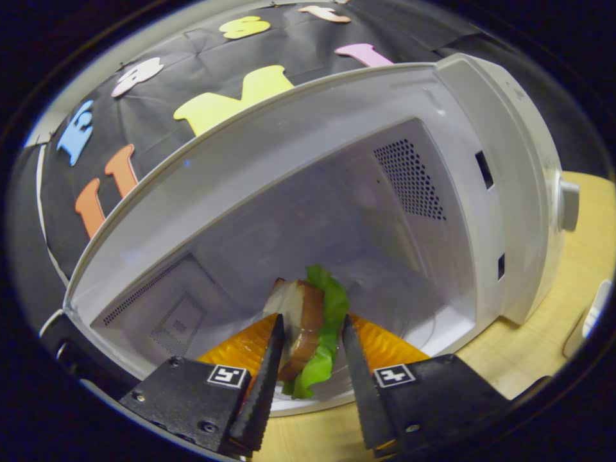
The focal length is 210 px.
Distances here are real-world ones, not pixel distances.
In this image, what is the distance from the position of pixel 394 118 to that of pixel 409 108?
0.012 metres

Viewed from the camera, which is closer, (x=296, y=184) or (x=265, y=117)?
(x=265, y=117)

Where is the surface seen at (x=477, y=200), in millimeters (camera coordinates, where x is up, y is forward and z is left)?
(20, 85, -95)

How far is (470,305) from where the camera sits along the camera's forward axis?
120 mm

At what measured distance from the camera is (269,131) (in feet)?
0.231

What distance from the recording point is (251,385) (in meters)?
0.054

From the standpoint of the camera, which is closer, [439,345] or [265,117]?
[265,117]

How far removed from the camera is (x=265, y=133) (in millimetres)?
71

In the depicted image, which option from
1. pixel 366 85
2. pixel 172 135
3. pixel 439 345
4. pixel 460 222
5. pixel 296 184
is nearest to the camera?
pixel 366 85

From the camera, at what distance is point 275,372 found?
0.247 ft

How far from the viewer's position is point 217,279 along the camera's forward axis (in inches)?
13.81

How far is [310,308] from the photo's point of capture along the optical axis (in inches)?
4.62

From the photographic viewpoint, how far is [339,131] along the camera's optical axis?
2.86 inches

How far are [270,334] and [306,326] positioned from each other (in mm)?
21

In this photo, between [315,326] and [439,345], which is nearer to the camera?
[315,326]

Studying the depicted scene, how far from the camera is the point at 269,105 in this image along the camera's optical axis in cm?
6.6

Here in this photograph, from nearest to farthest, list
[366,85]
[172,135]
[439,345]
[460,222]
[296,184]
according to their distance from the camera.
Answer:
[366,85] → [460,222] → [439,345] → [296,184] → [172,135]

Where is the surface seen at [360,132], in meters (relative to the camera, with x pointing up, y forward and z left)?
(0.046, 0.073, -0.022)

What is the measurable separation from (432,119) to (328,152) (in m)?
0.058

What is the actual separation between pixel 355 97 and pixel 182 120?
0.578 m

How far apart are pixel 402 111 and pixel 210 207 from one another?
9.6 centimetres

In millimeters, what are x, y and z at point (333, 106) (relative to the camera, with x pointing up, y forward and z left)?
(57, 68, -11)

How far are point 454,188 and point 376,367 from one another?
10.5 cm
